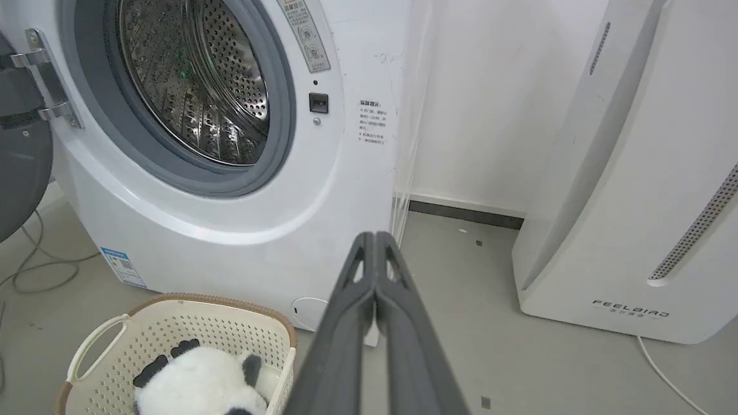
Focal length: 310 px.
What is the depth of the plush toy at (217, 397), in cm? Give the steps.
Real size ≈ 17.7 cm
Endpoints: (135, 397), (262, 397)
Size in the image = 262 - 135 = 127 px
Depth = focal length × real size / size in the image = 310 × 17.7 / 127 = 43.2 cm
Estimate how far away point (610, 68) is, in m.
0.45
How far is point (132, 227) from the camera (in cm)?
57.0
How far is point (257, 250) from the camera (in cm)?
51.6
